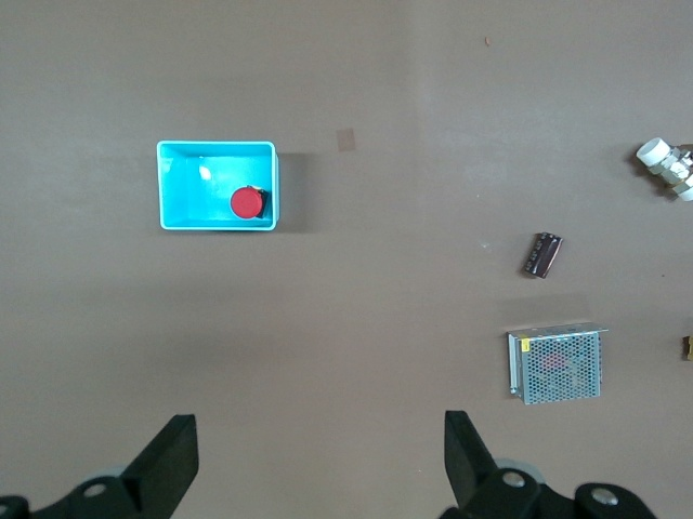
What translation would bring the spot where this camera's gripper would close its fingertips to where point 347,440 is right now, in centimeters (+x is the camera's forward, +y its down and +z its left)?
(47.3, 20.7, -0.6)

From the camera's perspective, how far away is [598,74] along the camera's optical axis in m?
0.565

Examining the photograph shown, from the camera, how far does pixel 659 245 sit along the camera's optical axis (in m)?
0.599

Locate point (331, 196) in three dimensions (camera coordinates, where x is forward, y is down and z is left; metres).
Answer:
(0.586, -0.095, 0.025)

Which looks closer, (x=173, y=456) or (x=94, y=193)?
(x=173, y=456)

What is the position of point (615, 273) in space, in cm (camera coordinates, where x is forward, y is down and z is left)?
(60.4, 1.3, -38.6)

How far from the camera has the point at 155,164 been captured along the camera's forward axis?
57.8 centimetres

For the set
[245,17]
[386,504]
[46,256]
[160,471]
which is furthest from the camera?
[386,504]

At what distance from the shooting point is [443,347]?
2.027ft

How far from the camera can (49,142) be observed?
57.1 centimetres

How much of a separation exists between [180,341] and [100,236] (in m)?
0.187

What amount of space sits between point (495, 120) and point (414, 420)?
0.450m

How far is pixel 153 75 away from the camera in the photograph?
56.1 centimetres

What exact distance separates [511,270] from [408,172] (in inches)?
8.07

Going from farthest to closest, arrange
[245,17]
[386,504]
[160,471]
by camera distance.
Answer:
1. [386,504]
2. [245,17]
3. [160,471]

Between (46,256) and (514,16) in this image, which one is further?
(46,256)

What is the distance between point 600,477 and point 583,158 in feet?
1.612

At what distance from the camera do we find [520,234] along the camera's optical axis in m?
0.595

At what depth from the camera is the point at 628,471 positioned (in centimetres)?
64.9

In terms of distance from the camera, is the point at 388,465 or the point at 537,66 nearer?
the point at 537,66

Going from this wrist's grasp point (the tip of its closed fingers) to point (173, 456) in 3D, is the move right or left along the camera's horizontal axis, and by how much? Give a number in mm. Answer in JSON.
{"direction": "left", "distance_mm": 44}

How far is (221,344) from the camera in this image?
2.014 feet

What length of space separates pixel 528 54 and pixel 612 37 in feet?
0.371

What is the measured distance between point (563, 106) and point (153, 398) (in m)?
0.724

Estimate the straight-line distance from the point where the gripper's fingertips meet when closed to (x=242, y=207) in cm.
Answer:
38.9

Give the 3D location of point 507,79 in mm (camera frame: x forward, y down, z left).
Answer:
(566, -251, -214)

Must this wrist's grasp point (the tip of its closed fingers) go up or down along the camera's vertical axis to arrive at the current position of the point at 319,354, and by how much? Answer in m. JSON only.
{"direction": "down", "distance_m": 0.070}
